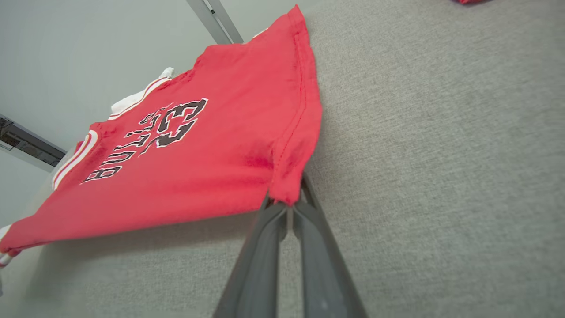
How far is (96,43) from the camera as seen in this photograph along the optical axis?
0.662 metres

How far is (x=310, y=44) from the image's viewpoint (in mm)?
255

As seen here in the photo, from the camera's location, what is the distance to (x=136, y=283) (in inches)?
7.09

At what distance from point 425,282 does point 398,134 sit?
3.43 inches

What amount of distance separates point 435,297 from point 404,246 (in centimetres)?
2.5

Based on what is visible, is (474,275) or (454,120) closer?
(474,275)

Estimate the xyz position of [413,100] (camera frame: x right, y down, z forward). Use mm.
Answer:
(93, -41, 152)

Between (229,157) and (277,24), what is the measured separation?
0.707ft

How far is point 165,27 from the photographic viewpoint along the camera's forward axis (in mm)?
638

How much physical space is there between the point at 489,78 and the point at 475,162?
6.5 centimetres

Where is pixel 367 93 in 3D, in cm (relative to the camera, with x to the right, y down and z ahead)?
(6.8, -5.1, 17.3)

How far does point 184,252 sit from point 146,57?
0.765 metres

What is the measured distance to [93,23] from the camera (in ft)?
2.029

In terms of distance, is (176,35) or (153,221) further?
(176,35)

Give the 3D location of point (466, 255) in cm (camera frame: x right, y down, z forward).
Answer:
(8.9, 4.7, 10.1)

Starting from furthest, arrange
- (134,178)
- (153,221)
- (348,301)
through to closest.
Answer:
(134,178)
(153,221)
(348,301)

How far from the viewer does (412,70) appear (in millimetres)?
167

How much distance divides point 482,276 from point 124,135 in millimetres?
411

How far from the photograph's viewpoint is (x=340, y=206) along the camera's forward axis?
0.138 meters

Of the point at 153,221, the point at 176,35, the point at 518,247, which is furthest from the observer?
the point at 176,35

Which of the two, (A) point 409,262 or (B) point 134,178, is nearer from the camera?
(A) point 409,262

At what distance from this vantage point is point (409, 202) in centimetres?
12.2

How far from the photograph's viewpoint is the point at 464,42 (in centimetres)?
16.1
